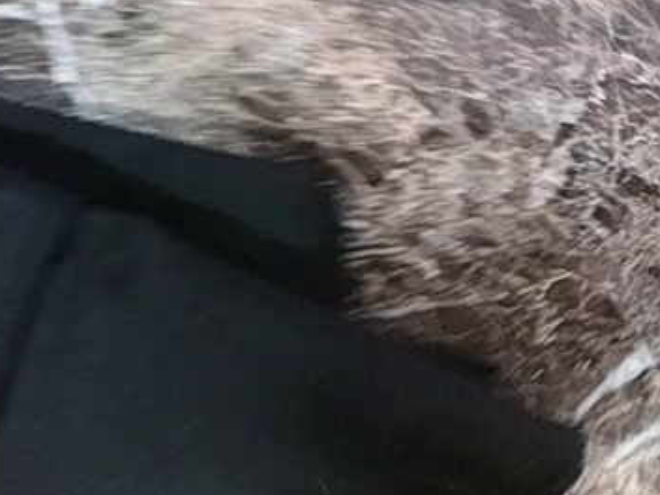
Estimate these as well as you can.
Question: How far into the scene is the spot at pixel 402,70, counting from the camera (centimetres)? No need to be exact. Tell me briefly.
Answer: The z-distance from the camera to the spot at pixel 402,70 is 15 cm.

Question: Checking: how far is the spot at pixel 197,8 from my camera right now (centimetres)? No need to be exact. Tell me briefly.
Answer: The spot at pixel 197,8 sits 16 cm from the camera.

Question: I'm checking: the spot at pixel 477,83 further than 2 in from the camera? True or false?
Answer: true

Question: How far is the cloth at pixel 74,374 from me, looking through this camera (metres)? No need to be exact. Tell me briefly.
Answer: The cloth at pixel 74,374 lies at roughly 0.13 m from the camera.

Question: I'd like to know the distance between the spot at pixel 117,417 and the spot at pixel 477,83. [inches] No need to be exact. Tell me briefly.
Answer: The spot at pixel 117,417 and the spot at pixel 477,83 are 4 in apart.

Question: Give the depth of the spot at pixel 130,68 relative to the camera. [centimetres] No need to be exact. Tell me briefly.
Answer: The spot at pixel 130,68 has a depth from the camera of 16 cm.

